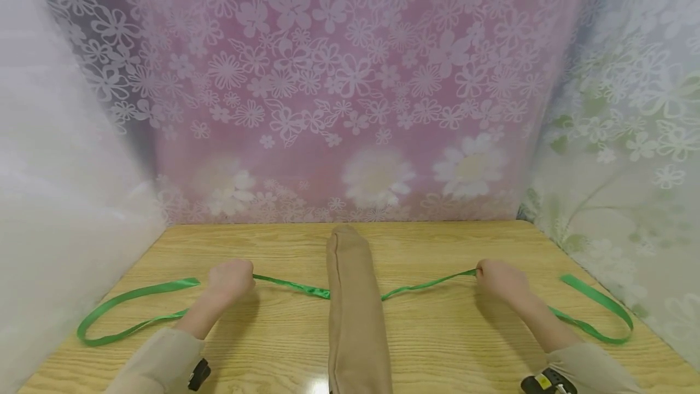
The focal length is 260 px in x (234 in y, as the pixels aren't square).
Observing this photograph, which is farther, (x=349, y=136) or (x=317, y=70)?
(x=349, y=136)

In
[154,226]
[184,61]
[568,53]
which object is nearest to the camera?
[184,61]

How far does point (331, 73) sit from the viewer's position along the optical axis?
522 millimetres

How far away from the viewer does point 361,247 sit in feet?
1.85

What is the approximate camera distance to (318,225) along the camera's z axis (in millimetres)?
707

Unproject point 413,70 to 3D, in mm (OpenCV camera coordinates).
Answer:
(139, -277, 518)

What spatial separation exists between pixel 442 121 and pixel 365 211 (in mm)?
305

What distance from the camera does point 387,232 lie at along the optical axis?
68.6 centimetres

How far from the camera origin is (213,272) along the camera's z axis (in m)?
0.44

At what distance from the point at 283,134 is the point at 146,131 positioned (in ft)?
0.95

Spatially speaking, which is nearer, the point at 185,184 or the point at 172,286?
the point at 172,286

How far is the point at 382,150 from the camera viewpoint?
60.4 centimetres

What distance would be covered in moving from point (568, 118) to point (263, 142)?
70.8 cm

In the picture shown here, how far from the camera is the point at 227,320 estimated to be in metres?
0.47

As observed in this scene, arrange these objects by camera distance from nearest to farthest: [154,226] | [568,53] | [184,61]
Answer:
[184,61] < [568,53] < [154,226]

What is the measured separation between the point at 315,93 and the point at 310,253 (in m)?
0.39

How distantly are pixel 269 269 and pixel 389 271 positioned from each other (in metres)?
0.26

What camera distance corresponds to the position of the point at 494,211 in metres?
0.70

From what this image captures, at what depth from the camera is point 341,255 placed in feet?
1.79

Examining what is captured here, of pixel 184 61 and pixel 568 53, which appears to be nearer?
pixel 184 61

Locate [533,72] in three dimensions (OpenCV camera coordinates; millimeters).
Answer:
(372, -269, 513)

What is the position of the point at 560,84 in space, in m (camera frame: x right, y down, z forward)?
(0.484, -0.279, 0.586)

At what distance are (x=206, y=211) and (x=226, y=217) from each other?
5.4 centimetres
